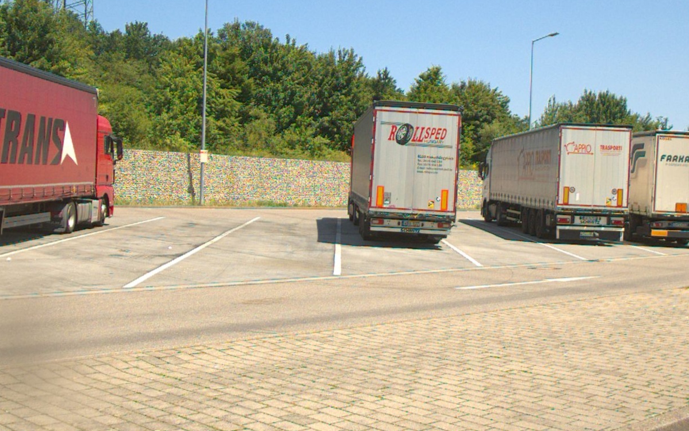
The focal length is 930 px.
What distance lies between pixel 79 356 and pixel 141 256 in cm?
1263

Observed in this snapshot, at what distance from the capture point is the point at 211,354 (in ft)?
26.6

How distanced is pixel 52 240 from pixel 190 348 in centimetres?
1680

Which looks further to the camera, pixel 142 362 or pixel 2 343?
pixel 2 343

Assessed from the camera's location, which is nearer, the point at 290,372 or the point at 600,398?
the point at 600,398

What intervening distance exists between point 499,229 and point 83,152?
18.6 meters

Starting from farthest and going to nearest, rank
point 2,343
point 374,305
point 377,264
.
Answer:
point 377,264
point 374,305
point 2,343

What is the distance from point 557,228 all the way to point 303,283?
17.4 meters

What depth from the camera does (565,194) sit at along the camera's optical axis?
31984mm

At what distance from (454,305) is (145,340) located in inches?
203

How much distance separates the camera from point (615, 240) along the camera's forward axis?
35.1 m

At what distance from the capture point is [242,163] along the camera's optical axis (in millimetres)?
50961

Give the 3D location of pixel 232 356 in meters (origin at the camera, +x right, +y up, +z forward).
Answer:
(-0.97, -1.16, 8.05)

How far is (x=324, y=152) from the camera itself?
57534 mm

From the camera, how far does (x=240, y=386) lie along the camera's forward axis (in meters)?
6.87

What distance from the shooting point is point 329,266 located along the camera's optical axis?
2052 cm

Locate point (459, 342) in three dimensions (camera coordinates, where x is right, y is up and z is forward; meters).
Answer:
(1.14, -1.20, 9.22)

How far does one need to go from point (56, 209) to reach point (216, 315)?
15.2 m

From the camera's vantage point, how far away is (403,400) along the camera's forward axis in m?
6.60

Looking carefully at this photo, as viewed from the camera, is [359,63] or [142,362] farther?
[359,63]

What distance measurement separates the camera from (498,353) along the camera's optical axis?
28.2ft

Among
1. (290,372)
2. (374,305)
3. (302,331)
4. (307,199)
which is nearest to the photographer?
(290,372)

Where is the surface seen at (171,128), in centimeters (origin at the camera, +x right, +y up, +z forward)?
(-934, 452, 5034)
